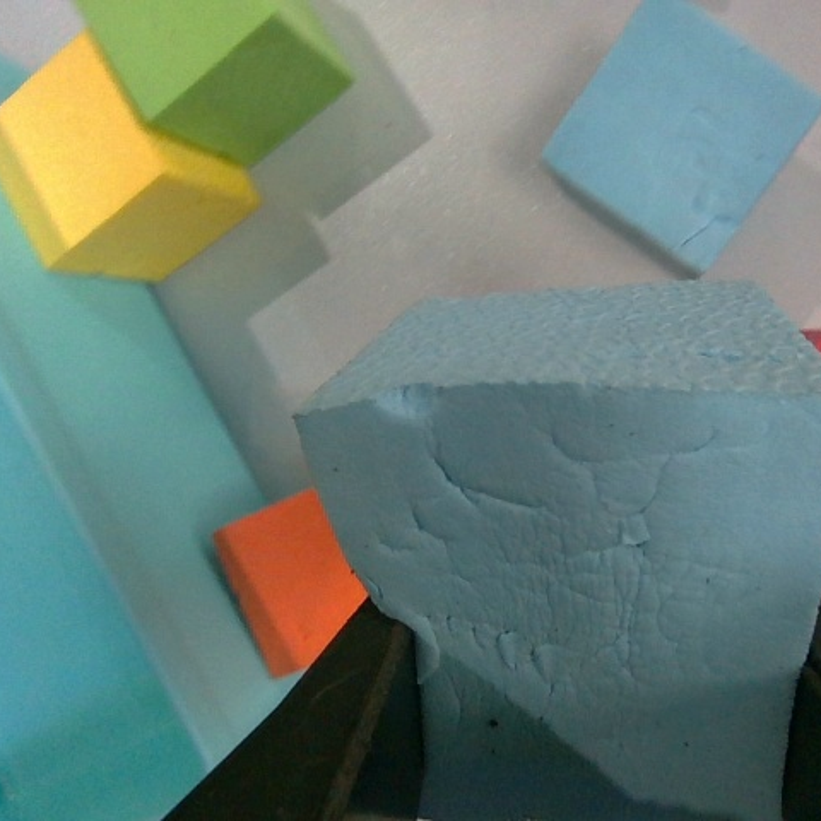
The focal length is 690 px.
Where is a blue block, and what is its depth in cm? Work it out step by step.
Location: (683, 127)
Endpoints: (621, 219), (742, 41)
Apparent size = sqrt((742 - 621)**2 + (219 - 41)**2) = 215 px
Actual size ~ 5.9 cm
Depth = focal length * actual size / apparent size = 690 * 5.9 / 215 = 18.9 cm
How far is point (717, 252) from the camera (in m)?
0.200
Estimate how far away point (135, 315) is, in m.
0.285
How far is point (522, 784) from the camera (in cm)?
8.4
